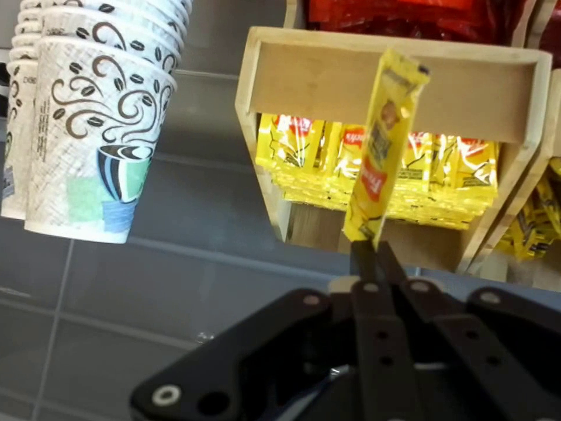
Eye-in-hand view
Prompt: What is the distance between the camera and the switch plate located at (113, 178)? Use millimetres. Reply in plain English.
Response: This photo doesn't show any switch plate.

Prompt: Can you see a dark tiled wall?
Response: yes

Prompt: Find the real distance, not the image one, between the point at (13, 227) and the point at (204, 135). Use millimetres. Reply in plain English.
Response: It's about 270 mm.

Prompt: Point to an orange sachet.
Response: (384, 151)

